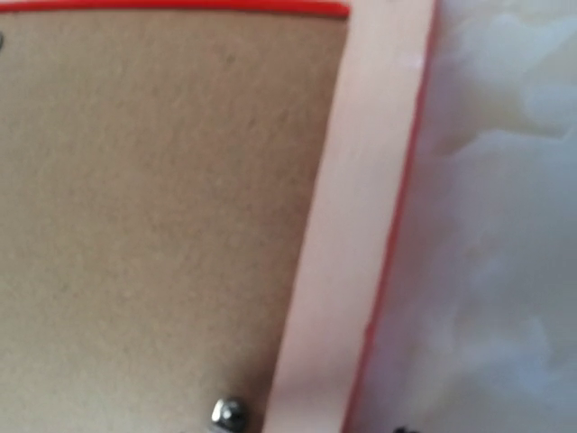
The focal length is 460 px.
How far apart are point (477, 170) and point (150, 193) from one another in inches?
2.99

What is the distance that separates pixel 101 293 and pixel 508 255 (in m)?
0.099

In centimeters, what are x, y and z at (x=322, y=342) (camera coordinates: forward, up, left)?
(8.7, -2.4, -0.7)

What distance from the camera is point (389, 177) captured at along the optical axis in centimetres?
8.4

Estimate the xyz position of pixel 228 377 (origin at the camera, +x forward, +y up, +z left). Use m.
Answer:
(0.103, -0.037, 0.013)

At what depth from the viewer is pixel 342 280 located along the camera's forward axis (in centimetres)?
8.6

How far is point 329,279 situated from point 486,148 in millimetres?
46

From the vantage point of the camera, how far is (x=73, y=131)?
117mm

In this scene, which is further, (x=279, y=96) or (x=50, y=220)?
(x=50, y=220)

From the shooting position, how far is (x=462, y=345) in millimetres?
96

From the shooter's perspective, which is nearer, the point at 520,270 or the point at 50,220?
the point at 520,270

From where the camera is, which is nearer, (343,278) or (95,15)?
(343,278)

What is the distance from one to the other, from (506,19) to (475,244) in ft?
0.171

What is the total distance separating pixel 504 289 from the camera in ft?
0.308

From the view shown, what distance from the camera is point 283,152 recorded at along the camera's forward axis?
98mm

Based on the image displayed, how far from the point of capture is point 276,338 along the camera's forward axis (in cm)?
10.0

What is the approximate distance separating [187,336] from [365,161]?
5.8cm

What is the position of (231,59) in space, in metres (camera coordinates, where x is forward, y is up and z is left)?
(0.102, 0.036, 0.012)

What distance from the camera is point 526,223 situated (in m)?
0.093

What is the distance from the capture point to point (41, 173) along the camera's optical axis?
0.120 m
